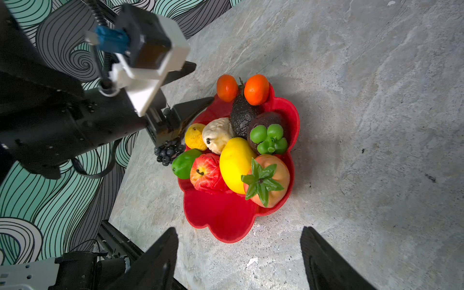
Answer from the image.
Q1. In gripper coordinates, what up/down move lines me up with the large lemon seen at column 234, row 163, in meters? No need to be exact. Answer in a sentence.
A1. The up/down move of the end effector in its own frame that lines it up with the large lemon seen at column 234, row 163 is 0.05 m down.

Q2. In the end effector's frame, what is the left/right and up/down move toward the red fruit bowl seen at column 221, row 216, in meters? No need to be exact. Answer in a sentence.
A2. It's 0.03 m to the left and 0.13 m down.

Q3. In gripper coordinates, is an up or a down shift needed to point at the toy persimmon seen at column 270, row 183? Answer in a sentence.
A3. To aim directly at the toy persimmon seen at column 270, row 183, the end effector must shift, in its own frame, down.

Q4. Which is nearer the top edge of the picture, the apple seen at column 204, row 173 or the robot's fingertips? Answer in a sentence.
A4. The apple seen at column 204, row 173 is closer to the top edge than the robot's fingertips.

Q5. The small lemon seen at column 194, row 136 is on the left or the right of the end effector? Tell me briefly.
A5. left

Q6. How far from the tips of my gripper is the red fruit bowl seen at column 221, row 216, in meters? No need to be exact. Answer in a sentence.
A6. That's about 0.19 m.

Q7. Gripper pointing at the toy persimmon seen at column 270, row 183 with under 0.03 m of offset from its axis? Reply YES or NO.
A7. NO

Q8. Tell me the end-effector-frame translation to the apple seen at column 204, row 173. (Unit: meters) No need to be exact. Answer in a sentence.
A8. The TCP reaches the apple seen at column 204, row 173 after a tool-frame translation of 0.05 m to the left, 0.08 m down and 0.16 m forward.

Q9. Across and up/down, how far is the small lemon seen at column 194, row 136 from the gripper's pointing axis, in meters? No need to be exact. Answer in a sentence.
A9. The sideways and vertical offset from the gripper's axis to the small lemon seen at column 194, row 136 is 0.09 m to the left and 0.05 m down.

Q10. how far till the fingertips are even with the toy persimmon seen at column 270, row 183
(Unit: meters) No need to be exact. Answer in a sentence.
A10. That'd be 0.08 m.

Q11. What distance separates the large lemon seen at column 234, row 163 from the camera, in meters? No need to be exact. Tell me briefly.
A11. Maybe 0.24 m.

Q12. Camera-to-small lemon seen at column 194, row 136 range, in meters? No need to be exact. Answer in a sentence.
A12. It's about 0.33 m away.

